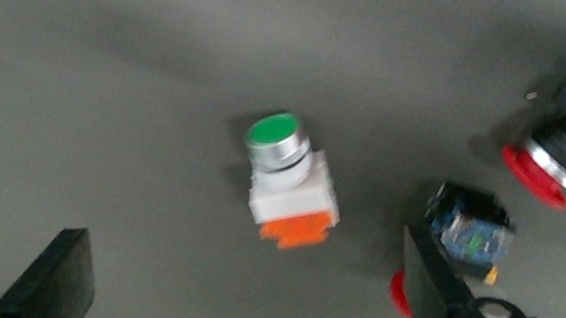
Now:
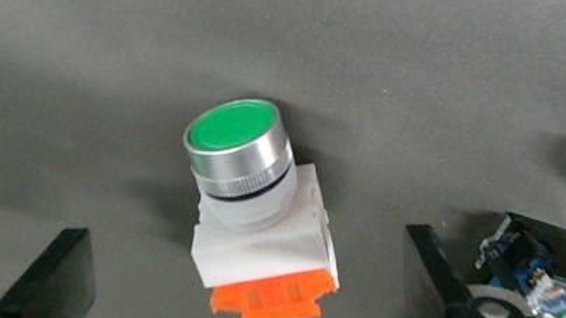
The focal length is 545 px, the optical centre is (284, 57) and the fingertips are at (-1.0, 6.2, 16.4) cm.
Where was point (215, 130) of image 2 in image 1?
[262, 134]
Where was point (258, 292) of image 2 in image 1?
[288, 226]
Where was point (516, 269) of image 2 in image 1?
[445, 212]
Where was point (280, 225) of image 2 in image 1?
[301, 186]
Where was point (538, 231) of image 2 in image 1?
[462, 192]
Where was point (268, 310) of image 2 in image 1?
[293, 238]
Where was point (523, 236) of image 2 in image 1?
[450, 193]
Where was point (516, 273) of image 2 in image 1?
[445, 215]
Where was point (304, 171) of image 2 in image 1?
[317, 154]
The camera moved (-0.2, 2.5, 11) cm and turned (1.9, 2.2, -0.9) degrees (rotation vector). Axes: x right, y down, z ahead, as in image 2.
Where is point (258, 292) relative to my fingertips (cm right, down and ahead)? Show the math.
Same point in image 1: (288, 226)
Lens distortion: small
Corrected for the turn = (288, 226) rotated by (-1.9, -2.2, 0.9) degrees = (264, 246)
Shift in y = 246 - 292 = -46 px
Pixels from centre = 246 - 57 = 189 px
Depth = (focal length * move down - pixels from centre * move ahead) / shift = (545 * 2.5 - 189 * 11) / (-46) = (1362.5 - 2079) / (-46) = -716.5 / (-46) = 15.6 cm
Right of the camera = (x - centre x) * depth / focal length = (258 - 284) * 15.6 / 545 = -0.7 cm
Down from the camera = (y - centre y) * depth / focal length = (292 - 57) * 15.6 / 545 = 6.7 cm
Offset = (right, down, depth) - fingertips = (-0.7, 6.7, 15.6) - (-1.0, 6.2, 16.4) = (0.3, 0.5, -0.8) cm
Between the fingers? yes
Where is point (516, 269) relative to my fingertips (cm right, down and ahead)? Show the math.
Same point in image 1: (445, 212)
Lens distortion: small
Corrected for the turn = (445, 212) rotated by (-1.9, -2.2, 0.9) degrees = (421, 232)
Shift in x = 421 - 516 = -95 px
Pixels from centre = 421 - 284 = 137 px
Depth = (focal length * move right - pixels from centre * move ahead) / shift = (545 * (-0.2) - 137 * 11) / (-95) = (-109 - 1507) / (-95) = -1616 / (-95) = 17.0 cm
Right of the camera = (x - centre x) * depth / focal length = (516 - 284) * 17.0 / 545 = 7.2 cm
Down from the camera = (y - centre y) * depth / focal length = (269 - 57) * 17.0 / 545 = 6.6 cm
Offset = (right, down, depth) - fingertips = (7.2, 6.6, 17.0) - (-1.0, 6.2, 16.4) = (8.2, 0.4, 0.6) cm
Between the fingers? no
